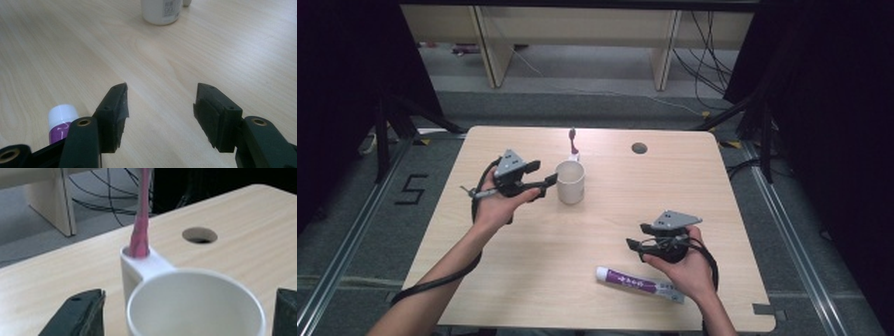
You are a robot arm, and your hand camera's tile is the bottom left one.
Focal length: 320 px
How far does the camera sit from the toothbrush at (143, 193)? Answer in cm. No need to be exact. Approx. 18 cm.
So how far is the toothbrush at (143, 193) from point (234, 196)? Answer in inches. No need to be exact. Approx. 16 in.
